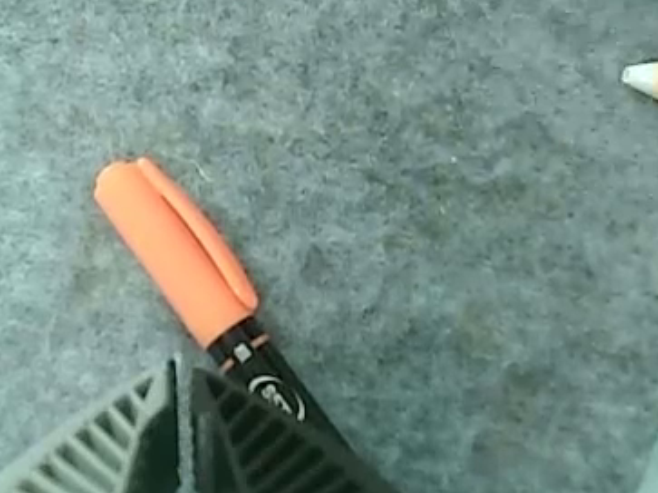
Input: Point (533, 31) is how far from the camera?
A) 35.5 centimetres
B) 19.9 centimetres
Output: B
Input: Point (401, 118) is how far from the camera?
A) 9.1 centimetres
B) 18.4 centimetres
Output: B
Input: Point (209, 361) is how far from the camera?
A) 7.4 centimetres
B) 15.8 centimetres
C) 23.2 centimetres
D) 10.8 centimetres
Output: B
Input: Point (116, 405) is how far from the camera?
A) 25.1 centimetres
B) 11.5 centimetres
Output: B
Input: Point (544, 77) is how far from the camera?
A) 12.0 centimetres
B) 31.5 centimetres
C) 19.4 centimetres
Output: C
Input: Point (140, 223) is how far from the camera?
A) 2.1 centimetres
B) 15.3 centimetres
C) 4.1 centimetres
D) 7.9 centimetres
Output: B
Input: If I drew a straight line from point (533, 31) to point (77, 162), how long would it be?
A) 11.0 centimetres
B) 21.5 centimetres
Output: A
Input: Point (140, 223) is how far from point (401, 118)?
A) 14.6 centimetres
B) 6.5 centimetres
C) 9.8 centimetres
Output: B
